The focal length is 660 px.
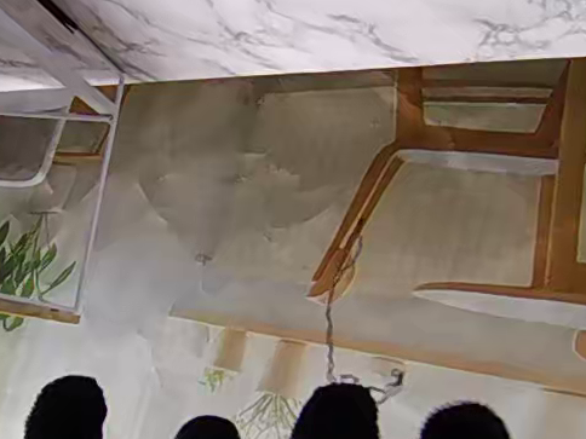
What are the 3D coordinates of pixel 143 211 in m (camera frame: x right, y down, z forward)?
(-0.163, -0.010, 0.714)

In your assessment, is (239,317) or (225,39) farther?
(239,317)

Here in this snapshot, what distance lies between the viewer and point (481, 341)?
530 mm

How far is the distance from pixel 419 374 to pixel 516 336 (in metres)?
0.072

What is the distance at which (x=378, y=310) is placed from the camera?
56.8 cm

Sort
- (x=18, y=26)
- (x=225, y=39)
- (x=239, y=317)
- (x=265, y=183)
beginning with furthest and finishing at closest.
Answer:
(x=265, y=183) > (x=239, y=317) > (x=225, y=39) > (x=18, y=26)

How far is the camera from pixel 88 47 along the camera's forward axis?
435 mm

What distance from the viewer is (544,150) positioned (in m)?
0.587

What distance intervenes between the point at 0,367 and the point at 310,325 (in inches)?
15.13

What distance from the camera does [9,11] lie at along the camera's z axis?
1.230 ft

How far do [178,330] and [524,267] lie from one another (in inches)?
11.79

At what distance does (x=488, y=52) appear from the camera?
0.384 m

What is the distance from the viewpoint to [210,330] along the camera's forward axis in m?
0.618

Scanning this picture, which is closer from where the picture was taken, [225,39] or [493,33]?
[493,33]

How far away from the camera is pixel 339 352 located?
0.563m

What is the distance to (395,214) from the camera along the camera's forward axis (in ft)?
1.978

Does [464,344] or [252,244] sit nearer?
[464,344]

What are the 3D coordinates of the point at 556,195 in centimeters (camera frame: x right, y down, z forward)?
(19.3, -1.4, 56.5)

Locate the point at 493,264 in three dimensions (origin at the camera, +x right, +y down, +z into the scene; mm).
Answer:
(149, 38, 554)

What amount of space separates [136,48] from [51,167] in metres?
0.445

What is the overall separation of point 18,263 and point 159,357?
269mm

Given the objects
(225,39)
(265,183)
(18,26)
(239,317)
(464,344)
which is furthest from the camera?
(265,183)

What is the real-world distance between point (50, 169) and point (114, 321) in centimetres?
26.2
